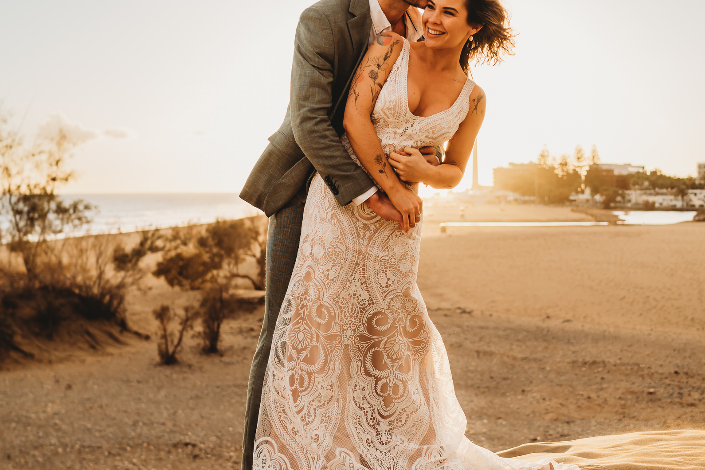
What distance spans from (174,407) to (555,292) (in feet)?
38.3

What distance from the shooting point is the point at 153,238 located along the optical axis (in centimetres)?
1256

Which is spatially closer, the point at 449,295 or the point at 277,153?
the point at 277,153

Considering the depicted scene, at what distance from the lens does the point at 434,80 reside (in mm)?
2704

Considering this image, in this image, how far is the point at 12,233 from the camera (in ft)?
34.3

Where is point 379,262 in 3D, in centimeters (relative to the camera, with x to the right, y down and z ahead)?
(13, 12, 278)

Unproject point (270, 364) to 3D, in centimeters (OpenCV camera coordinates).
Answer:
(-36, 57, 274)

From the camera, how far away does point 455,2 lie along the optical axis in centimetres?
251

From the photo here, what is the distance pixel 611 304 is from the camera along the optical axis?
1448cm

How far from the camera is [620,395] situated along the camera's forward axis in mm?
7284

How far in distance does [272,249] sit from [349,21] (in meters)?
1.11

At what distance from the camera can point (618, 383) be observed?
7.85 metres

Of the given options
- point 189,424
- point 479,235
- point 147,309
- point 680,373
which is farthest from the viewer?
point 479,235

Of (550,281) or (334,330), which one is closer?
(334,330)

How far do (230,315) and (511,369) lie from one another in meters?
5.47

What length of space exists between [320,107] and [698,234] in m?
31.3

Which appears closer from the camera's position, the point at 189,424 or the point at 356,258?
the point at 356,258

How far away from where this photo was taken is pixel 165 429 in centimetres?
628

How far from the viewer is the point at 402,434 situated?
8.92 ft

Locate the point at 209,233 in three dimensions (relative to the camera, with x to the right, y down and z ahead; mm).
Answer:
(-3378, -66, 14779)

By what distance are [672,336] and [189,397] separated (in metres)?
8.65

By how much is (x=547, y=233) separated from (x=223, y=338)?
935 inches

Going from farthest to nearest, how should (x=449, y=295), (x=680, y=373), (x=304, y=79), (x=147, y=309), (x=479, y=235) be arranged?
(x=479, y=235)
(x=449, y=295)
(x=147, y=309)
(x=680, y=373)
(x=304, y=79)
